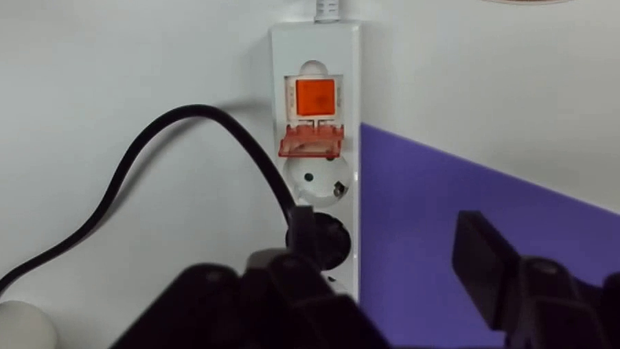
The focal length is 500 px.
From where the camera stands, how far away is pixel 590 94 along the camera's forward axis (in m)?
0.303

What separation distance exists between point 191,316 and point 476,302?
0.089 m

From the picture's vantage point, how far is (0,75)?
1.090 feet

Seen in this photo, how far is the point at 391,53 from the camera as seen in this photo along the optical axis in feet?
1.000

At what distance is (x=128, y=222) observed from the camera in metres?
0.363

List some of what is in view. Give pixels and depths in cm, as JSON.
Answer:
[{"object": "strip", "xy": [316, 44], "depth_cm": 26.9}, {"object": "orange switch", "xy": [316, 97], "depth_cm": 27.7}]

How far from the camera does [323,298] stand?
4.08 inches

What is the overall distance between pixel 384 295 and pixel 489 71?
16.7 centimetres

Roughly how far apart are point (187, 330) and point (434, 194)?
258 mm

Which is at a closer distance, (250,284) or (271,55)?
(250,284)

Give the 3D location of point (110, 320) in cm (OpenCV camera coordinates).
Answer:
(-15.9, 11.6, 39.5)

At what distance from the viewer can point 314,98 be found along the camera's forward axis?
0.277 metres

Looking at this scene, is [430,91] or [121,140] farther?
[121,140]

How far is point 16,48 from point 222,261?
0.198 metres

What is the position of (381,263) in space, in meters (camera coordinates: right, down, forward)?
(0.050, 0.062, 0.353)

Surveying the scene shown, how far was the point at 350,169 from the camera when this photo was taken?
0.945 feet

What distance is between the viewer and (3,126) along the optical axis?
1.132ft

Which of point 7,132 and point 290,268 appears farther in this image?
point 7,132
